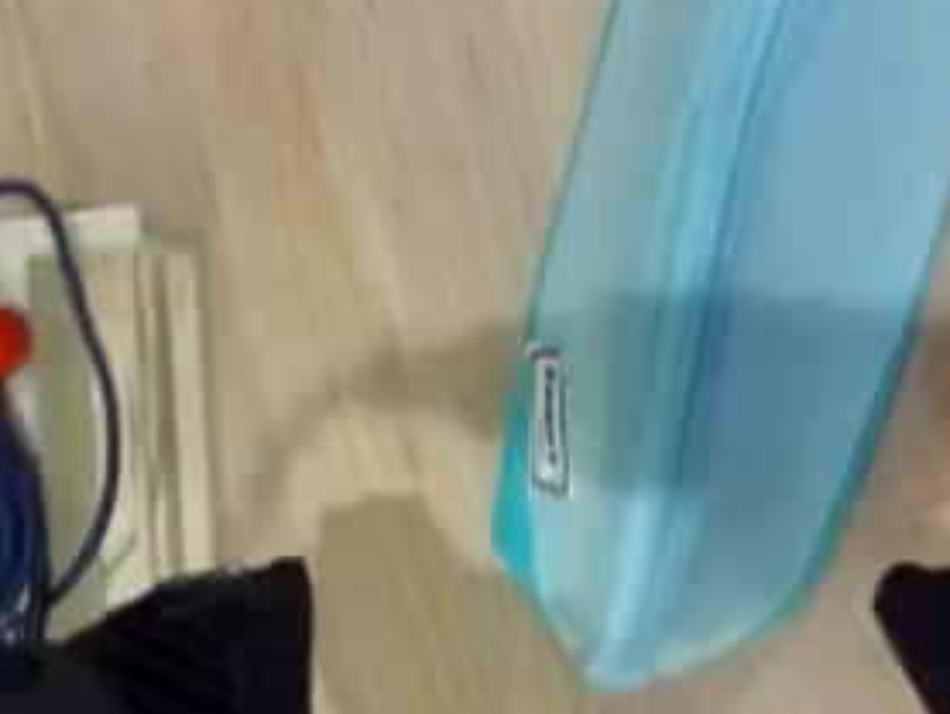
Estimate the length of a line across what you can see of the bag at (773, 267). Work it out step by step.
Real size ~ 7.9 cm
Edge pixels: (560, 209), (917, 307)
Size in the image = sqrt((917 - 560)**2 + (307 - 209)**2) = 370 px
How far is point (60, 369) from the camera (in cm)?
33.2
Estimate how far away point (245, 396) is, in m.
0.35
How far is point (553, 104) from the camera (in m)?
0.32
